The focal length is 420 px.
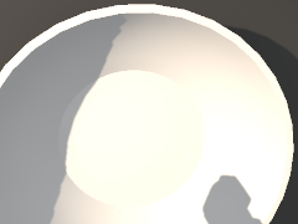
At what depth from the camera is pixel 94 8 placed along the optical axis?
0.641 feet

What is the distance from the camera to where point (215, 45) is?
0.177 meters

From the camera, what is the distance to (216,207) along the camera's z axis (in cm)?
21.5

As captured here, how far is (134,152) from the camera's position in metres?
0.215
